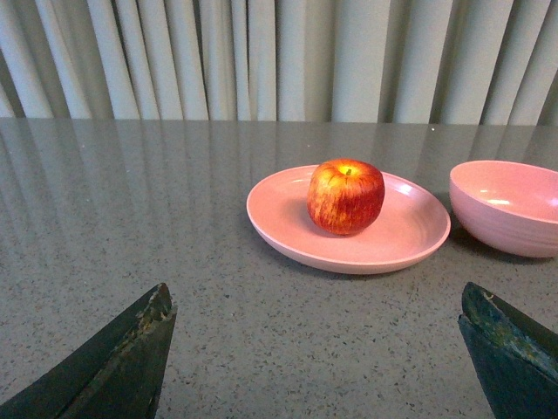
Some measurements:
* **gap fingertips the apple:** 20.3 cm
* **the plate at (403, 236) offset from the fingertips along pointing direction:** 19.9 cm
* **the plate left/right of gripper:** right
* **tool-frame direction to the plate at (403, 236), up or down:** down
